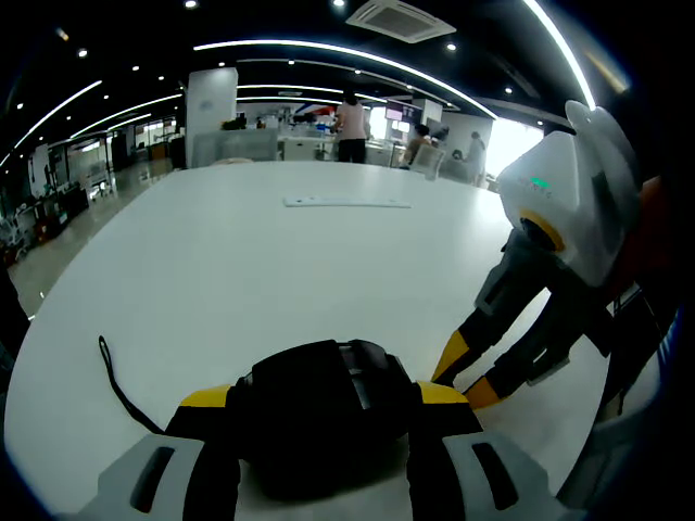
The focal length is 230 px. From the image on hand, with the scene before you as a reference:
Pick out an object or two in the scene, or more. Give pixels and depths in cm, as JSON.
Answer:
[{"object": "black tape measure case", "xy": [327, 417], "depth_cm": 6.2}, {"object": "table", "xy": [315, 261], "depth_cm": 28.8}]

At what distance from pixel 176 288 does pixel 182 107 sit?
240.61 inches

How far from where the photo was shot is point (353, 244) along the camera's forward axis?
0.33m

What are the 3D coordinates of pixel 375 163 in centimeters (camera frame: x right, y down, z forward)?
(61.0, -171.2, 323.0)

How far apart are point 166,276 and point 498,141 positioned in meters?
6.35

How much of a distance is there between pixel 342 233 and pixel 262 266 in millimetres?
147

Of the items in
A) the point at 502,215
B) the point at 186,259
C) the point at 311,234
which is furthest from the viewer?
the point at 502,215

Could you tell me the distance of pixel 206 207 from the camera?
40.5cm

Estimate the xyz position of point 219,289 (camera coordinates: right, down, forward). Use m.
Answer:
(-0.122, 0.015, 0.224)

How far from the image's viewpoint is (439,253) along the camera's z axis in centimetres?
34.9

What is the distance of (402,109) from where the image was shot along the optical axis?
2.98 meters

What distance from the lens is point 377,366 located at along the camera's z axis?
83mm

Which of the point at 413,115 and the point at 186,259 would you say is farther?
the point at 413,115

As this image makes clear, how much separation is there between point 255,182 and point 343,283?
0.47 meters

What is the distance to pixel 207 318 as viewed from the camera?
0.19 metres

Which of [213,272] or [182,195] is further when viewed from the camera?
[182,195]

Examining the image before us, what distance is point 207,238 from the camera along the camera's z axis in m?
0.31

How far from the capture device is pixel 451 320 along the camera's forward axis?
22.4 cm
